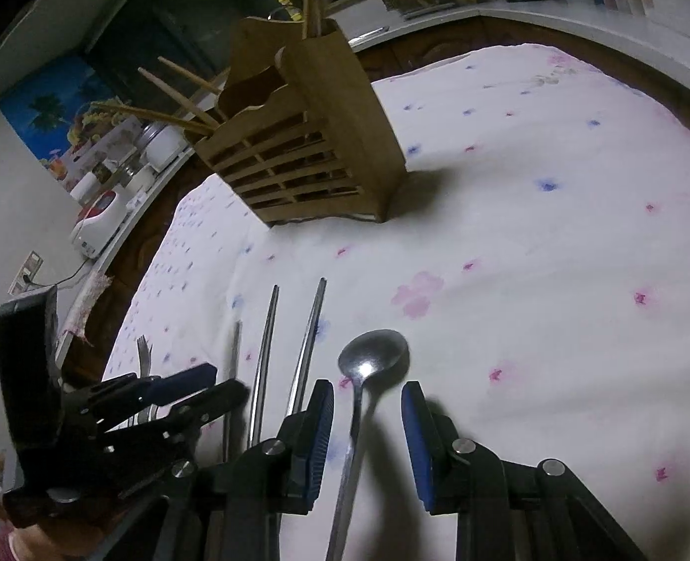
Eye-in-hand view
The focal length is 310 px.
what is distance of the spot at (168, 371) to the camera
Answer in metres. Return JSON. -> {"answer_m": 0.242}
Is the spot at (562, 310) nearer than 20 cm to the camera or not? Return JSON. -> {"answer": true}
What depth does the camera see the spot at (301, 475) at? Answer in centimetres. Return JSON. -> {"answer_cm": 6.9}
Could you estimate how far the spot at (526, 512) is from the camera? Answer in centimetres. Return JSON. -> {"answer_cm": 5.0}
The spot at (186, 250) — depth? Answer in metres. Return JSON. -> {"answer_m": 0.399}
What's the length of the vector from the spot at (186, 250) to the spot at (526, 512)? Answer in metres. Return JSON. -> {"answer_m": 0.456}
